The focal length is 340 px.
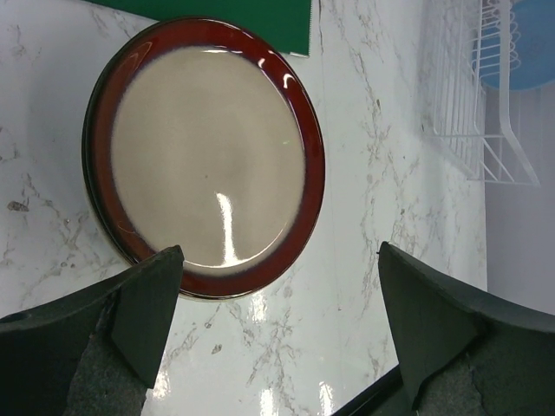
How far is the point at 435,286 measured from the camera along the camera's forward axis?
0.307 feet

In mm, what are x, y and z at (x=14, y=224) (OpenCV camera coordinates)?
(-166, 9, 208)

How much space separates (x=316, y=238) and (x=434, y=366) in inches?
11.56

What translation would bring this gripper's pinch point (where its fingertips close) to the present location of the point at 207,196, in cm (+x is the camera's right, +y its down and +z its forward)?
(-5.5, -2.9, 10.9)

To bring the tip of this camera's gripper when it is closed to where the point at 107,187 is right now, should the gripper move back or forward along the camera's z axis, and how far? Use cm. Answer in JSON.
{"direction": "forward", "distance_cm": 4.7}

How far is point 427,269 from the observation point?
0.360 ft

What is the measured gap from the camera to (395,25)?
1.629 ft

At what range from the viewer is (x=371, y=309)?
0.46 meters

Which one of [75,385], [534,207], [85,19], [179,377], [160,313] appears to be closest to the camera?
[75,385]

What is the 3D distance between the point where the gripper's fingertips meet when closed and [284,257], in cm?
14.9

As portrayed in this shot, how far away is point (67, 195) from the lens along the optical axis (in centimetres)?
22.6

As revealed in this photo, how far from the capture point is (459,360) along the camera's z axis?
0.08 metres

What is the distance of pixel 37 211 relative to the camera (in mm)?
216

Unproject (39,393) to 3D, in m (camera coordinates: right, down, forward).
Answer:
(-0.047, 0.036, 0.065)

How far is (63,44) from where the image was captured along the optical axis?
224mm

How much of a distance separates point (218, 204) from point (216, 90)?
8.7cm

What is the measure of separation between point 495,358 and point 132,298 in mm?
92

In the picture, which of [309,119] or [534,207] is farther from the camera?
[534,207]

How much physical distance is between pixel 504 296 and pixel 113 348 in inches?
36.35

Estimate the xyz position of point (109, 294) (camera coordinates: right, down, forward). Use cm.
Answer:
(-4.6, 2.3, 9.0)

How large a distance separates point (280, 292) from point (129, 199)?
0.19m

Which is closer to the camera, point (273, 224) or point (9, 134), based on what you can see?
point (9, 134)

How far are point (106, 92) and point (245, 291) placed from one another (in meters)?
0.17

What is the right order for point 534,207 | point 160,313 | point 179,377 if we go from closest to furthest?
point 160,313 < point 179,377 < point 534,207

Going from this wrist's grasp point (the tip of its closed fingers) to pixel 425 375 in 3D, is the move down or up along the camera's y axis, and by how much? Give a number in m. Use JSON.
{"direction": "down", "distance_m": 0.030}

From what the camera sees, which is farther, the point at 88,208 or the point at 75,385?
the point at 88,208

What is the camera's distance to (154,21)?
0.26m
